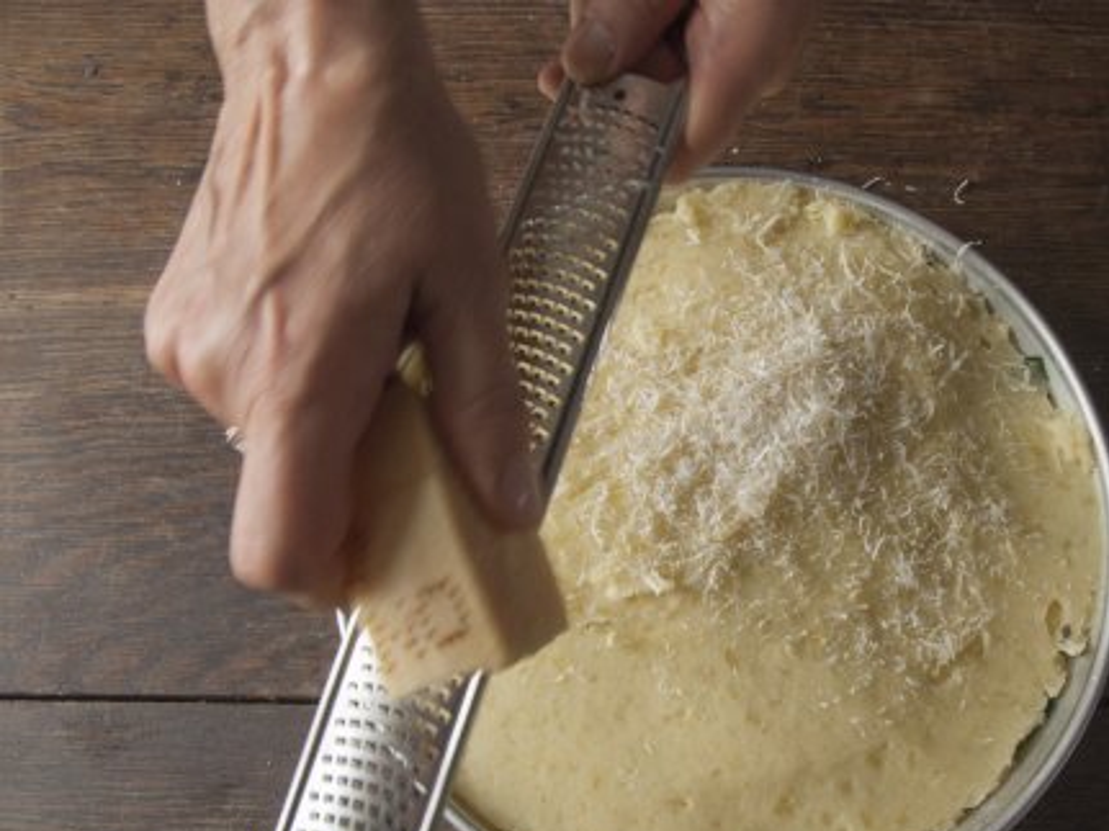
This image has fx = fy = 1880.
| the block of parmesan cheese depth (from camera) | 0.501 m |
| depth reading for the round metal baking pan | 0.653 m |
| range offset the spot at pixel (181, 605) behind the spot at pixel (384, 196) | 0.215 m |
